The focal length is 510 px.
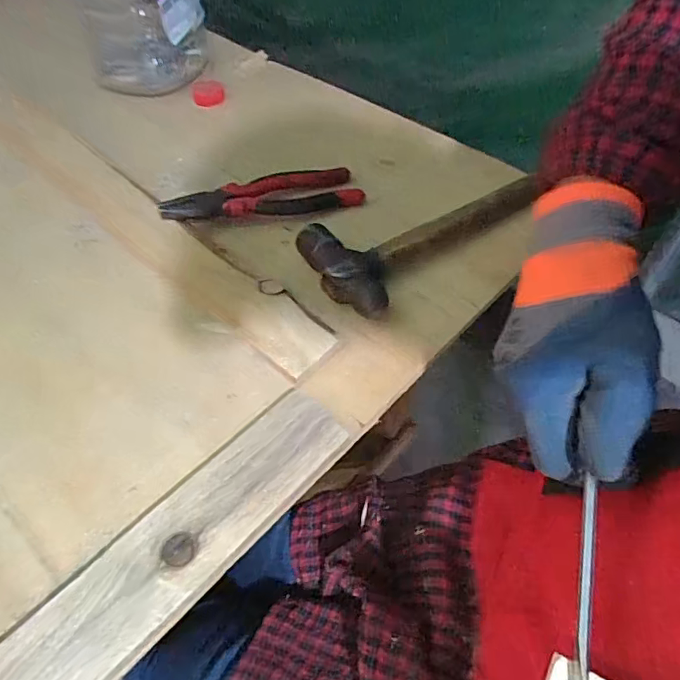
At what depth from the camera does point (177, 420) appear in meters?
0.378

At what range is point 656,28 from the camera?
278 millimetres

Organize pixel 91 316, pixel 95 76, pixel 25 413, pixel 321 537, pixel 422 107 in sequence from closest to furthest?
pixel 25 413 < pixel 91 316 < pixel 321 537 < pixel 95 76 < pixel 422 107

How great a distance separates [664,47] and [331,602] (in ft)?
1.503

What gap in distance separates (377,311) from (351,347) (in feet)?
0.127

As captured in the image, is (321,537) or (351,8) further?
(351,8)

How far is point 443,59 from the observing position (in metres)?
0.808

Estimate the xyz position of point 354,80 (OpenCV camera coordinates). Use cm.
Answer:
(3.0, -51.5, 100.8)

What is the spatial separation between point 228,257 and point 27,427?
0.679 feet

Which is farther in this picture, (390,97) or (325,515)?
(390,97)

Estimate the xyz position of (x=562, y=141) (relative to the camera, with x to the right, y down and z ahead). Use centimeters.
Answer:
(12.5, -11.1, 28.4)

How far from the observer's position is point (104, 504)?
1.105ft

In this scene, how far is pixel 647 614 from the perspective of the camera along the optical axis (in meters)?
0.228

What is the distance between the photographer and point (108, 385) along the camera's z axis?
0.396 m

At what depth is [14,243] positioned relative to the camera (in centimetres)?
48.7

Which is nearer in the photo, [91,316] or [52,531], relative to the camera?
[52,531]

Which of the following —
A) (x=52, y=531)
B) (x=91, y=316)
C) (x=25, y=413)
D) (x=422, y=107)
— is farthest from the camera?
(x=422, y=107)

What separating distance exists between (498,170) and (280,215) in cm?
23.1

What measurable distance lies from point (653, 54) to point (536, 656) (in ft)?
1.093

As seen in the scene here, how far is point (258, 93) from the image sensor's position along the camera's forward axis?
2.025 feet

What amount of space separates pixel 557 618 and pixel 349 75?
100.0 cm

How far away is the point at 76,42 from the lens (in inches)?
27.33

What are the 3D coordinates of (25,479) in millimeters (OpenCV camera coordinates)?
(-215, 96, 348)
